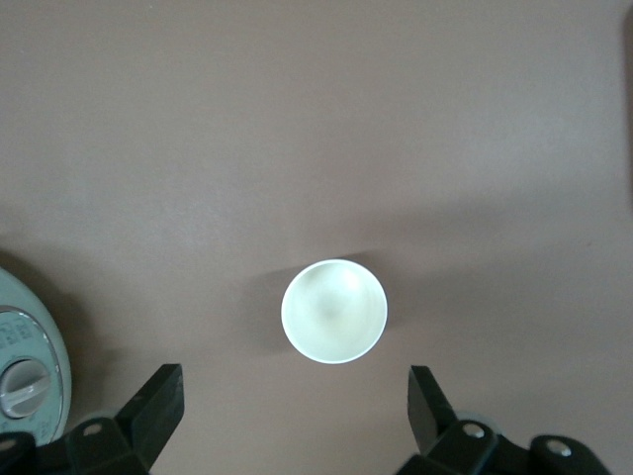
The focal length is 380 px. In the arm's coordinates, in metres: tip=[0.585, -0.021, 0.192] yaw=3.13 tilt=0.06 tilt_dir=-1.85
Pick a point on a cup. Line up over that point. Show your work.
Cup: pixel (334, 301)
Spot straight below the gripper: (305, 303)
Offset right in the picture ≈ 0.027 m
Offset up in the picture ≈ 0.000 m
Picture right, in the arm's axes = (cos(yaw), sin(yaw)) = (cos(3.13), sin(3.13)) = (-1.000, 0.012)
Picture up, in the arm's axes = (-sin(yaw), cos(yaw)) = (-0.012, -1.000)
Move = offset right × picture right + offset up × picture up = 0.027 × (-1.000, 0.012) + 0.000 × (-0.012, -1.000) = (-0.027, 0.000) m
Goal = tip + move = (0.585, -0.021) + (-0.027, 0.000) = (0.558, -0.021) m
Length of the move = √((-0.027)² + 0.000²) = 0.027 m
Already lined up (within 0.02 m)? 0.027 ≥ 0.02, so no
